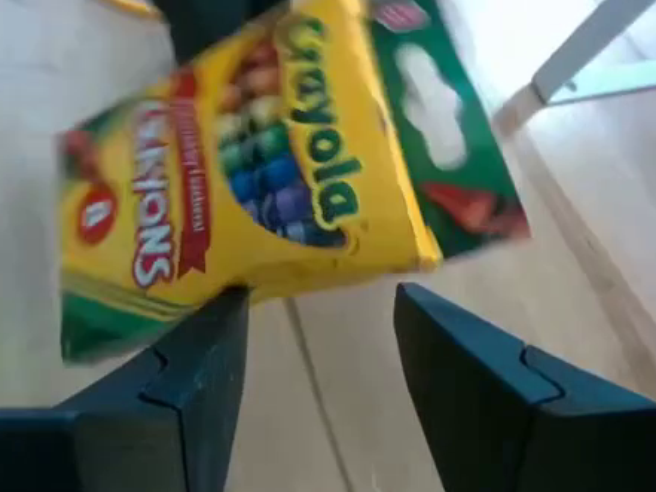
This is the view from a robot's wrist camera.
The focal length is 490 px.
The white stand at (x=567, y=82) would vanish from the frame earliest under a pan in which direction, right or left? left
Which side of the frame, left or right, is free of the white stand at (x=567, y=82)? left
